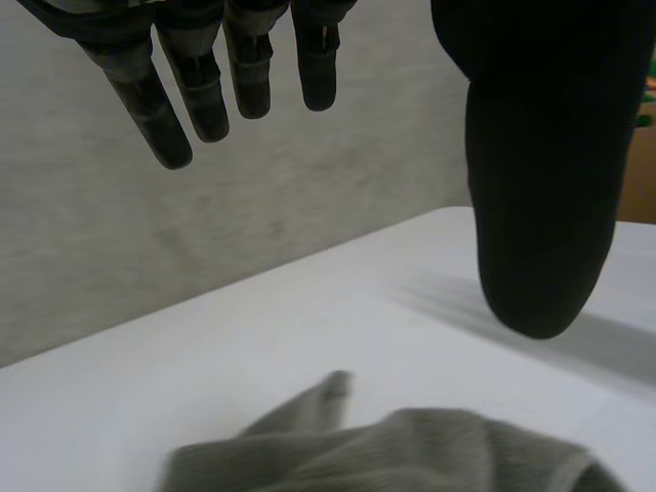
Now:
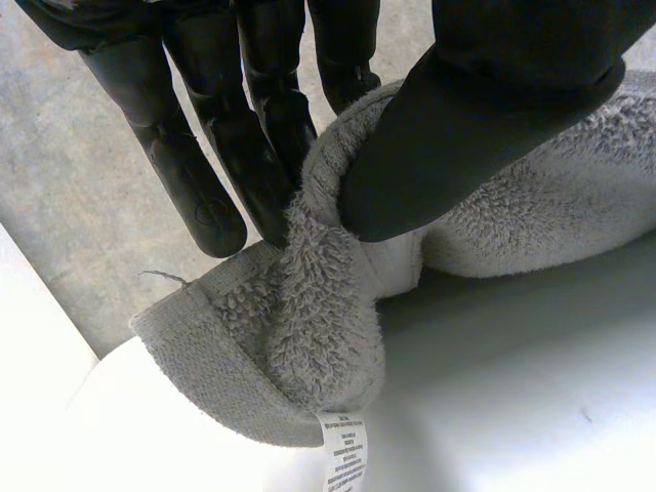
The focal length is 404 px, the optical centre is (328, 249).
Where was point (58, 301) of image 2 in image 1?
out of view
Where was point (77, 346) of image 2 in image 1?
out of view
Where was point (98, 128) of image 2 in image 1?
out of view
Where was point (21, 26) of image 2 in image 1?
out of view
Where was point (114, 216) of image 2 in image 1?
out of view
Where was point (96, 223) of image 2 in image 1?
out of view
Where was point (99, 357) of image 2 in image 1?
out of view
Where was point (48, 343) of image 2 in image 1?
out of view
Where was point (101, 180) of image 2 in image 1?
out of view
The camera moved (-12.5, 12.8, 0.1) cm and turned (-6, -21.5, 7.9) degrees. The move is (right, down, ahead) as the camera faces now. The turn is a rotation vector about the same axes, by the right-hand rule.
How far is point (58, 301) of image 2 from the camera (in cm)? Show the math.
Match in image 1: out of view, so can't triangulate
Depth: about 60.7 cm
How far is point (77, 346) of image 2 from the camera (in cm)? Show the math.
Match in image 1: out of view, so can't triangulate
Depth: about 58.5 cm
